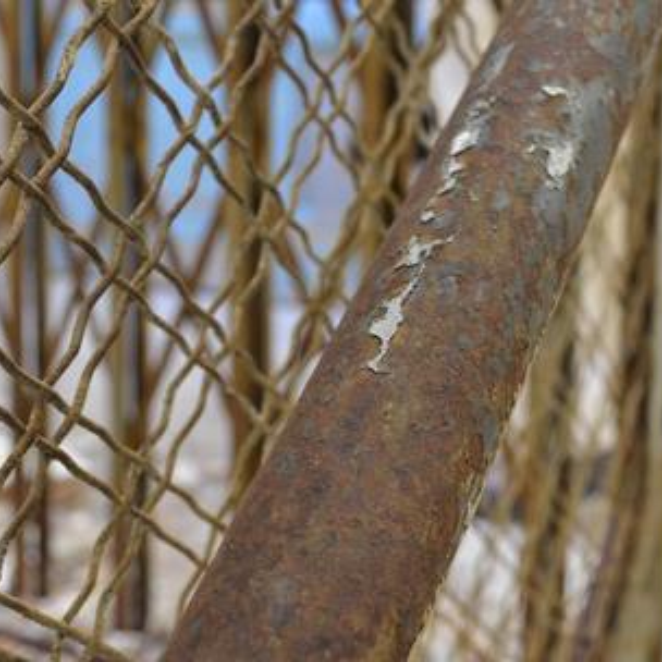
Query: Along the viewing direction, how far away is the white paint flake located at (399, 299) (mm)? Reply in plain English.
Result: In this image, the depth of the white paint flake located at (399, 299) is roughly 404 mm.
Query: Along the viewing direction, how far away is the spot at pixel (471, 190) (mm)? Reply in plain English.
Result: In this image, the depth of the spot at pixel (471, 190) is roughly 412 mm.
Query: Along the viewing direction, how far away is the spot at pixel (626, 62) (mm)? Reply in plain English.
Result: In this image, the depth of the spot at pixel (626, 62) is roughly 433 mm.
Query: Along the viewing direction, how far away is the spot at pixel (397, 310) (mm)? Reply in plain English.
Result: In this image, the depth of the spot at pixel (397, 310) is roughly 403 mm.
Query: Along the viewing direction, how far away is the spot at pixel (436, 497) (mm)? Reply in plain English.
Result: In this image, the depth of the spot at pixel (436, 497) is roughly 394 mm.
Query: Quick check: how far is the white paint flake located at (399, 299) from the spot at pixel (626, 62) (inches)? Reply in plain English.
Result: From the white paint flake located at (399, 299) to the spot at pixel (626, 62) it is 3.1 in.
